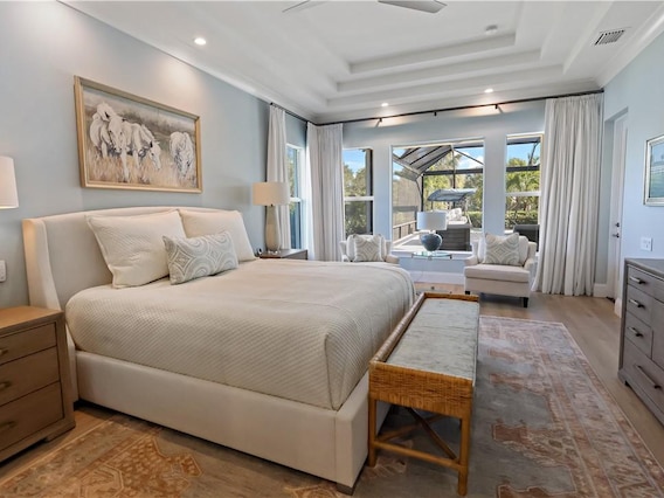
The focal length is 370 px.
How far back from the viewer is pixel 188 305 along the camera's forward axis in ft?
6.37

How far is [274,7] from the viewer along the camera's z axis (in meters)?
3.09

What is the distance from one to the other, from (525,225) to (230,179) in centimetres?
435

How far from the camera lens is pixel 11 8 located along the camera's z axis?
2227 mm

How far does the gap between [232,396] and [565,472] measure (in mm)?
1577

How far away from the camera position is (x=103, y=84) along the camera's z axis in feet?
9.17

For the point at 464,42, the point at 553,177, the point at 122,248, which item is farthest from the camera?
the point at 553,177

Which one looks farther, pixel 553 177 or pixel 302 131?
pixel 302 131

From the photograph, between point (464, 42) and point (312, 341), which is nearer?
point (312, 341)

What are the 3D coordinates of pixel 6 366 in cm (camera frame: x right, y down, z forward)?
(-158, 57, 173)

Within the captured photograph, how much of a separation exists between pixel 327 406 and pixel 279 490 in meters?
0.43

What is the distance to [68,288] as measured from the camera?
2427 millimetres

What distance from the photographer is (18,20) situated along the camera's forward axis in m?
2.26

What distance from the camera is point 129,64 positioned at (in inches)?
119

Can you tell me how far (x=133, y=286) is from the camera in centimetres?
249

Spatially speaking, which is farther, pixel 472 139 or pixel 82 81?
pixel 472 139

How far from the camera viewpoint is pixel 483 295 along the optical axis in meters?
5.08

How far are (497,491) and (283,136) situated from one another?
181 inches

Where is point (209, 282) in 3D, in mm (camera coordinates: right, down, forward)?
(-867, 236, 2575)

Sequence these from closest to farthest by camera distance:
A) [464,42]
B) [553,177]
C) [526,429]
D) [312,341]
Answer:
[312,341] → [526,429] → [464,42] → [553,177]

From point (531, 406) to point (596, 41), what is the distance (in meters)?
3.43

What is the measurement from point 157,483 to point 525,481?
1.65 meters

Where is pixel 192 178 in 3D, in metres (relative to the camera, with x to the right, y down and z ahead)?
(-1.42, -0.72, 3.69)
